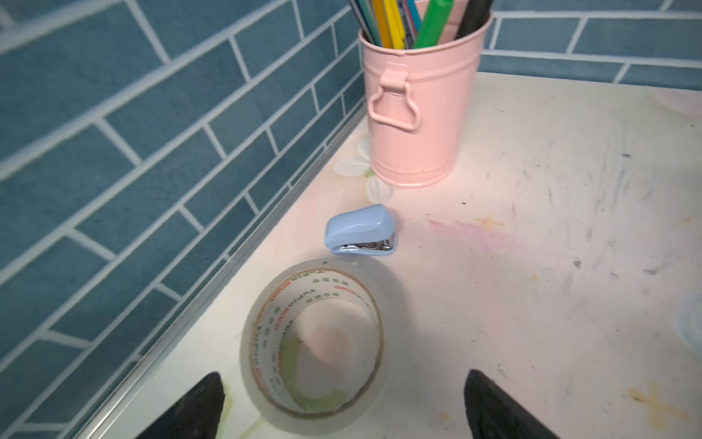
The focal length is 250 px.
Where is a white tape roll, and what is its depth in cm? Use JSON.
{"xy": [315, 352], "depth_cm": 17.9}
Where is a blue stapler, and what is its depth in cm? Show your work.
Pixel: (359, 231)
Edges: (326, 229), (395, 229)
Size in pixels = 395 - 326 = 69 px
True size ≈ 5.8 cm
Distance = focal length · true size / size in pixels = 250 · 5.8 / 69 = 21.0 cm
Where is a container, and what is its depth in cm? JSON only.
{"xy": [418, 83], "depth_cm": 17.8}
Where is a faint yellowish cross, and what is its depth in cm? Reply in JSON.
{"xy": [488, 223], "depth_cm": 21.4}
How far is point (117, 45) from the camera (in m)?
0.17
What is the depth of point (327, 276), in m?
0.18
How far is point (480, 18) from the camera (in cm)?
16.5
